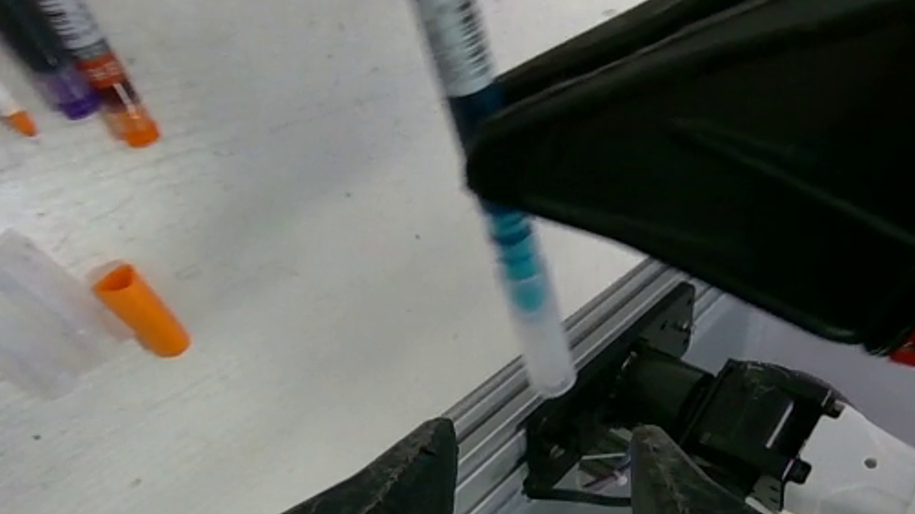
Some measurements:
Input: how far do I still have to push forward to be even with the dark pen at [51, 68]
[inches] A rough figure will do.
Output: Still 3 in.
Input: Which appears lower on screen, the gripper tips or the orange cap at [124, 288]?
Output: The gripper tips are lower in the picture.
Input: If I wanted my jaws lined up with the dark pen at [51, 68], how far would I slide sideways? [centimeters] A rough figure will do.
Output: Maybe 12 cm to the left.
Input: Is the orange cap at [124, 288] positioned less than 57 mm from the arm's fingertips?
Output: nope
